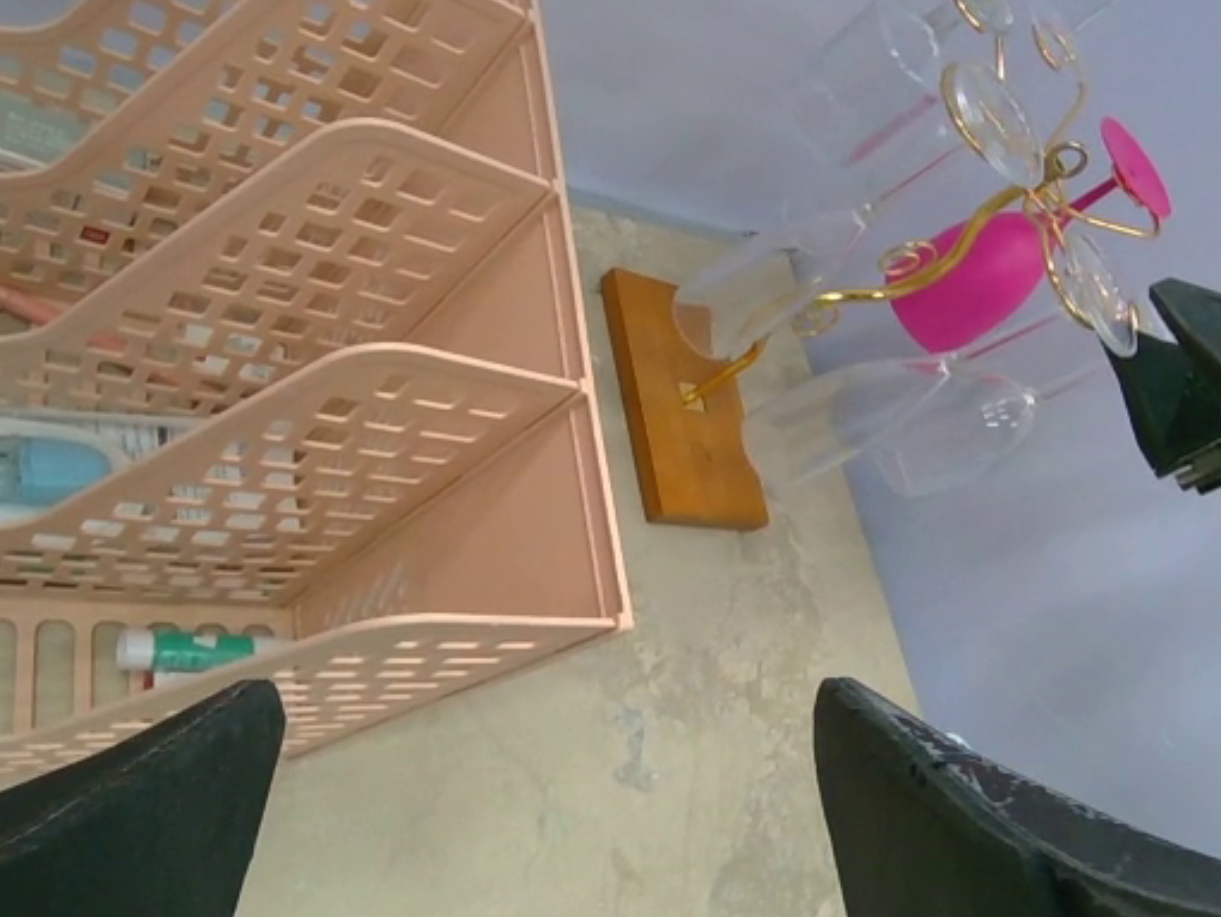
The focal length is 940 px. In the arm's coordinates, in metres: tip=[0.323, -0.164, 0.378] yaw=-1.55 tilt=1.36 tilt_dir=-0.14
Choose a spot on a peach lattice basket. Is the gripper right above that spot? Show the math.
Peach lattice basket: at (300, 228)
Spot straight below the gripper: (74, 897)
Gap right in the picture ≈ -0.016 m, after correcting for the viewing angle (in raw pixels, the point is right of the landing spot)
Gap up in the picture ≈ 0.204 m
Picture right, in the arm's axes = (cos(yaw), sin(yaw)) = (cos(-1.55), sin(-1.55)) = (0.021, -1.000)
Picture up, in the arm's axes = (-sin(yaw), cos(yaw)) = (1.000, 0.021)
Move = gap right × picture right + gap up × picture up = -0.016 × (0.021, -1.000) + 0.204 × (1.000, 0.021) = (0.204, 0.020) m
Target = tip + move = (0.323, -0.164) + (0.204, 0.020) = (0.527, -0.144) m
Distance to move = √(0.204² + 0.020²) = 0.205 m
Lined up (within 0.02 m)? 0.205 ≥ 0.02, so no
